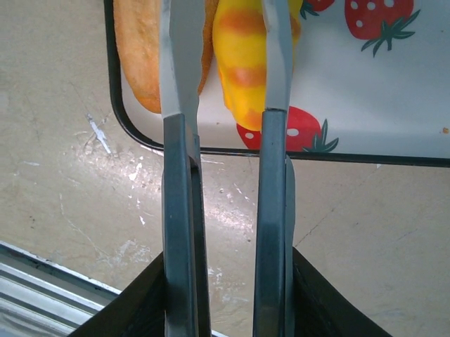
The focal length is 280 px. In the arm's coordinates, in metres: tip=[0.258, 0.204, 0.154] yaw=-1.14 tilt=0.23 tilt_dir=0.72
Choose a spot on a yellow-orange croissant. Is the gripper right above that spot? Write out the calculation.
Yellow-orange croissant: pixel (242, 63)
Where the gripper would land: (241, 160)
Gap right in the image: about 0.002 m
Gap up in the image: about 0.074 m
Image right, in the arm's axes = (cos(yaw), sin(yaw)) = (cos(-1.14), sin(-1.14)) = (0.418, -0.909)
Image up, in the arm's axes = (-sin(yaw), cos(yaw)) = (0.909, 0.418)
Move = gap right * image right + gap up * image up = 0.002 * (0.418, -0.909) + 0.074 * (0.909, 0.418) = (0.068, 0.029) m
New position = tip + move = (0.258, 0.204) + (0.068, 0.029) = (0.326, 0.233) m
Length of the move = sqrt(0.068^2 + 0.029^2) = 0.074 m
Lined up (within 0.02 m)? 0.074 >= 0.02, so no
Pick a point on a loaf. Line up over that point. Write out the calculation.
Loaf: pixel (140, 50)
Where the gripper would land: (241, 160)
Gap right in the image: about -0.063 m
Gap up in the image: about 0.084 m
Image right, in the arm's axes = (cos(yaw), sin(yaw)) = (cos(-1.14), sin(-1.14)) = (0.418, -0.909)
Image up, in the arm's axes = (-sin(yaw), cos(yaw)) = (0.909, 0.418)
Move = gap right * image right + gap up * image up = -0.063 * (0.418, -0.909) + 0.084 * (0.909, 0.418) = (0.050, 0.092) m
New position = tip + move = (0.258, 0.204) + (0.050, 0.092) = (0.308, 0.296) m
Length of the move = sqrt(0.050^2 + 0.092^2) = 0.105 m
Lined up already (within 0.02 m)? 0.105 >= 0.02, so no
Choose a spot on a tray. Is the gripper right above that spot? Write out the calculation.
Tray: pixel (365, 84)
Where the gripper would land: (241, 160)
Gap right in the image: about 0.097 m
Gap up in the image: about 0.062 m
Image right, in the arm's axes = (cos(yaw), sin(yaw)) = (cos(-1.14), sin(-1.14)) = (0.418, -0.909)
Image up, in the arm's axes = (-sin(yaw), cos(yaw)) = (0.909, 0.418)
Move = gap right * image right + gap up * image up = 0.097 * (0.418, -0.909) + 0.062 * (0.909, 0.418) = (0.097, -0.062) m
New position = tip + move = (0.258, 0.204) + (0.097, -0.062) = (0.355, 0.142) m
Length of the move = sqrt(0.097^2 + (-0.062)^2) = 0.115 m
Lined up (within 0.02 m)? 0.115 >= 0.02, so no
